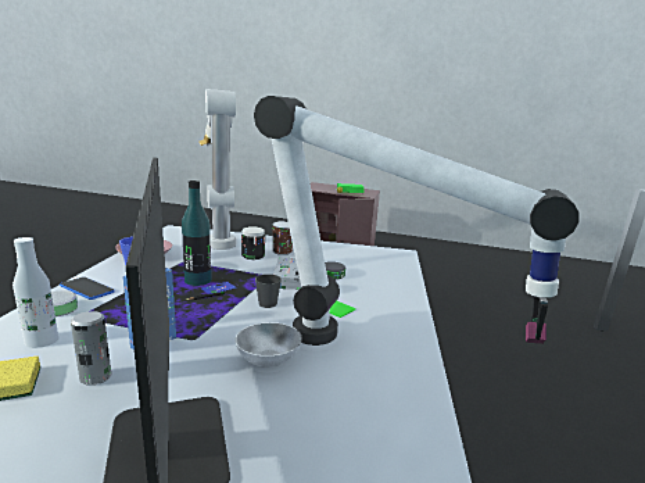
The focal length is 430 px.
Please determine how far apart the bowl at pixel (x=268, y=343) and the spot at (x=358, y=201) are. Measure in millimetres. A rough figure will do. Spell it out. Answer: one thousand nine hundred sixty-eight millimetres
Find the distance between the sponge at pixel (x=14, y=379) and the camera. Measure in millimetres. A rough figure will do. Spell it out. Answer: eight hundred thirty millimetres
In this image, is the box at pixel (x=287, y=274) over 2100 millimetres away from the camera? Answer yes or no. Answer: no
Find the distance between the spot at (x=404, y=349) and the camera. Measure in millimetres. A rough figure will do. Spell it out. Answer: one thousand twenty-nine millimetres
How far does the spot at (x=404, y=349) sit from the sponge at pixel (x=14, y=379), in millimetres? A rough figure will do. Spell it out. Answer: seven hundred seventy-five millimetres
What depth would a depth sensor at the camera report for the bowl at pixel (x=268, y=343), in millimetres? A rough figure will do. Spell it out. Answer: one thousand nine millimetres
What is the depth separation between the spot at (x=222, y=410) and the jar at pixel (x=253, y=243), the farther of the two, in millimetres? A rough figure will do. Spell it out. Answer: seven hundred thirty-one millimetres
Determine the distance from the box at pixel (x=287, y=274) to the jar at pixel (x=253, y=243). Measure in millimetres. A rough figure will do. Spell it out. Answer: two hundred forty-five millimetres
